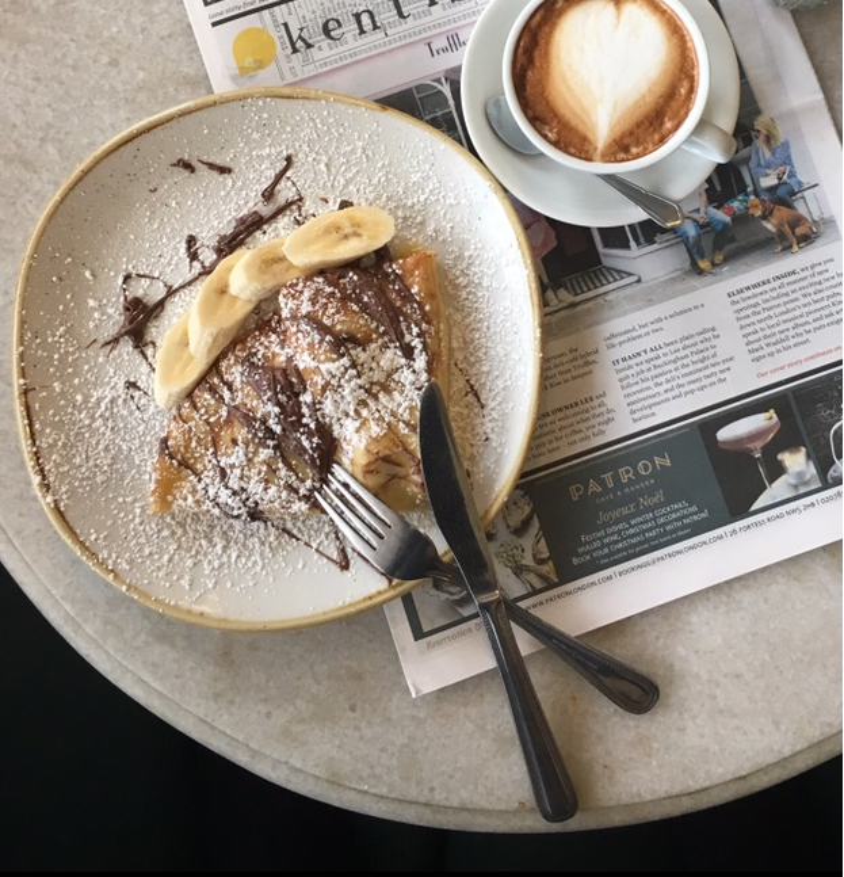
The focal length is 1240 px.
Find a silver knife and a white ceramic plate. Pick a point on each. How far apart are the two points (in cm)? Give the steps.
Silver knife: at (488, 601), depth ≈ 61.4 cm
White ceramic plate: at (153, 239), depth ≈ 62.6 cm
Difference across the image ≈ 24.7 cm
Depth difference = 62.6 − 61.4 = 1.2 cm
Total distance = √(difference across the image² + depth difference²) = √(24.7² + 1.2²) = 24.7 cm
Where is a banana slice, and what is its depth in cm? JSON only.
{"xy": [339, 237], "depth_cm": 60.4}
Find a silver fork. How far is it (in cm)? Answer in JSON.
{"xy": [426, 564], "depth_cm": 59.4}
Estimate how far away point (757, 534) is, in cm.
66.5
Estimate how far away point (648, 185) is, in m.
0.629
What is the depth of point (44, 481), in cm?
60.5
